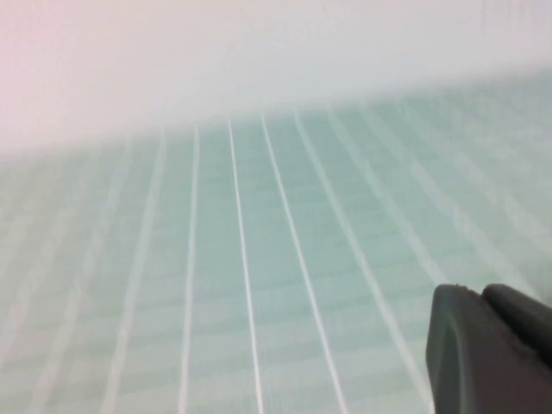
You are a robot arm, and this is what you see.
- Give me the depth of the surface at (77,53). In centimetres, please. Number only.
= 71.7
- What's the z-distance of the surface at (407,178) from the camera? In centimetres, please. Number only.
= 55.3
- From the camera's point of view, is the surface at (317,72) more than 100 centimeters away?
= No
